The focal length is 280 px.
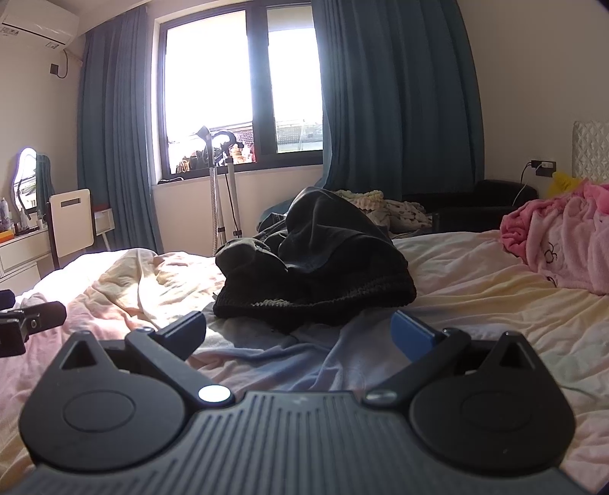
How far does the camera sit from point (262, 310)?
433 millimetres

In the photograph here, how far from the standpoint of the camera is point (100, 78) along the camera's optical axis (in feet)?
5.11

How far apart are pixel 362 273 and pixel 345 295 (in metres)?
0.05

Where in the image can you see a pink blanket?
(560, 244)

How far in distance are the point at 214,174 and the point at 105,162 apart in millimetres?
1037

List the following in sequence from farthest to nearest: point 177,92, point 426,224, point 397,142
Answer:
point 177,92 → point 397,142 → point 426,224

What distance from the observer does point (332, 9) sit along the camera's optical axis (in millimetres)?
1404

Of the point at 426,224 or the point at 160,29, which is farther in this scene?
the point at 160,29

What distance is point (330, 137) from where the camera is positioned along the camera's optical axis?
5.351ft

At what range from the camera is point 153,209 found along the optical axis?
72.99 inches

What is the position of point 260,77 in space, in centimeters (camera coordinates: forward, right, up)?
(177.2, -27.1, 119.8)

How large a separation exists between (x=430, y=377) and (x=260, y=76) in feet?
6.99

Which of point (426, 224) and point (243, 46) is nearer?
point (426, 224)

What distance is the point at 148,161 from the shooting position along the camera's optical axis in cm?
176.6

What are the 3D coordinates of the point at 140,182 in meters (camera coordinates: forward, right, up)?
(1.758, -1.114, 0.439)

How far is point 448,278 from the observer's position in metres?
0.54

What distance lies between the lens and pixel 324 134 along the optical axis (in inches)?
65.90

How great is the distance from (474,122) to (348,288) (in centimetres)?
191.6
